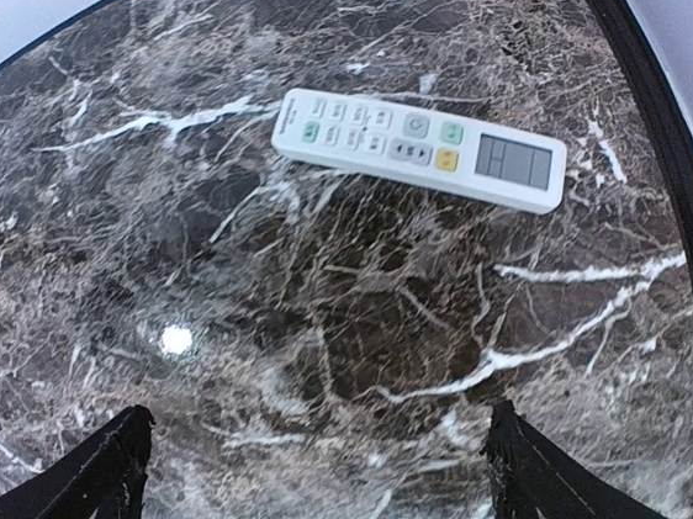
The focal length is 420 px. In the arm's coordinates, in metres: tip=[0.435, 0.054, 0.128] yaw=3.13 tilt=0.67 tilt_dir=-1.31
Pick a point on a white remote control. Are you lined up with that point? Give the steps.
White remote control: pixel (497, 164)
Going straight down, the gripper lands at: (368, 370)
Error right in the picture ~ 0.067 m
Error up in the picture ~ 0.098 m
Picture right, in the arm's axes = (cos(yaw), sin(yaw)) = (cos(3.13), sin(3.13)) = (-1.000, 0.012)
Picture up, in the arm's axes = (-sin(yaw), cos(yaw)) = (-0.012, -1.000)
Move = error right * picture right + error up * picture up = 0.067 * (-1.000, 0.012) + 0.098 * (-0.012, -1.000) = (-0.068, -0.097) m
Target = tip + move = (0.435, 0.054) + (-0.068, -0.097) = (0.367, -0.043) m
Length of the move = sqrt((-0.068)**2 + (-0.097)**2) = 0.118 m
Lined up (within 0.02 m)? 0.118 >= 0.02, so no
